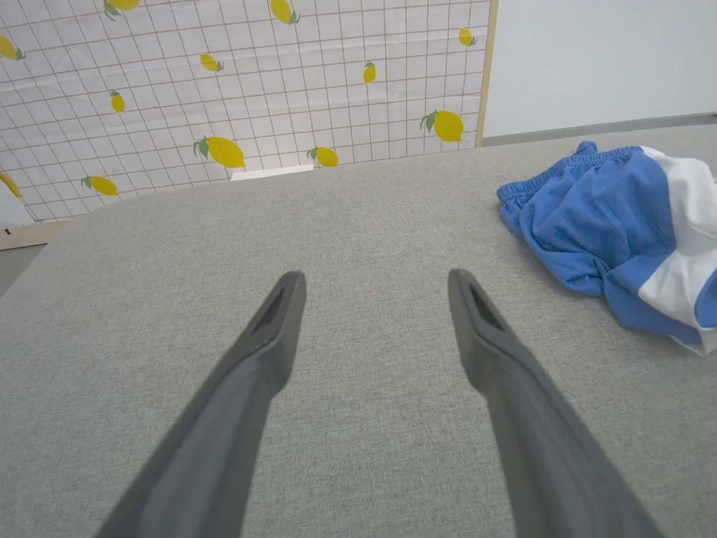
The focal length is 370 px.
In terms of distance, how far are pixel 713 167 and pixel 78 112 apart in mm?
1183

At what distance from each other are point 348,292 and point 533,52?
113.4cm

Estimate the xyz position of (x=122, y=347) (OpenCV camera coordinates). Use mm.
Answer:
(-180, 59, 276)

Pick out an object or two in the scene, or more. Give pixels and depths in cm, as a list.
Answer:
- garment (639, 239): 24.7 cm

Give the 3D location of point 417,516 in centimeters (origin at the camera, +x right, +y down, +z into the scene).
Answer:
(3.1, 12.8, 19.0)

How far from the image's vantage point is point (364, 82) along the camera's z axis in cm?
86.9

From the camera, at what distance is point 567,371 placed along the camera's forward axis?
232 millimetres

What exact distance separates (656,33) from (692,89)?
0.30m

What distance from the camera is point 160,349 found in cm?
27.0

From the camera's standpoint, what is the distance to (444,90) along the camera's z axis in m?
0.91

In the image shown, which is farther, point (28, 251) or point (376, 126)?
point (28, 251)

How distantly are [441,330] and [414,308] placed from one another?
27 millimetres

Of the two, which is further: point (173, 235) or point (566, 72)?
point (566, 72)

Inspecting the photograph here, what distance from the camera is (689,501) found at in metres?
0.18

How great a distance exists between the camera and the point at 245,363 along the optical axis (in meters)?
0.08

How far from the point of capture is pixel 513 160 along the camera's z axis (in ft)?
1.47

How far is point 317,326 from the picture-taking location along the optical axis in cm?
27.0

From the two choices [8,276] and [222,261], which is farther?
[8,276]
